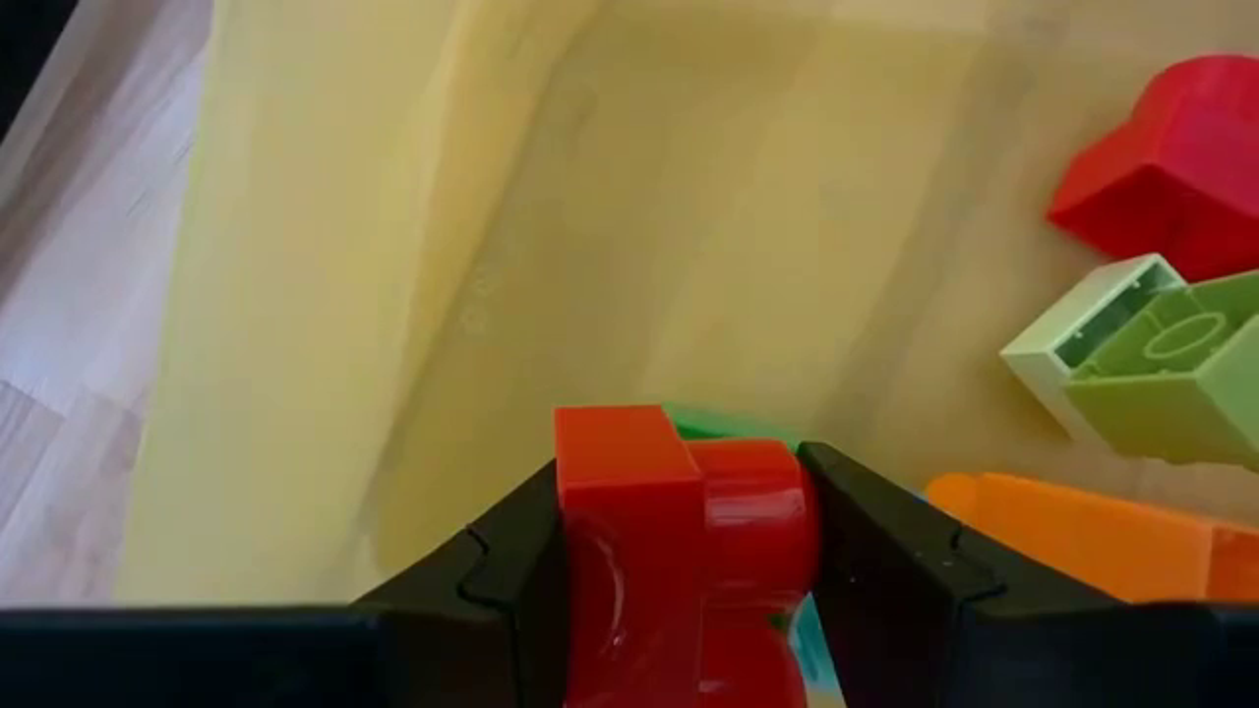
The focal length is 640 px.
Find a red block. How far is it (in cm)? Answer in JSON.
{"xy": [689, 512], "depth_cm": 8.0}
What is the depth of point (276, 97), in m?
0.165
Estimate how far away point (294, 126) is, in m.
0.165
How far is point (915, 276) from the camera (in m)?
0.156
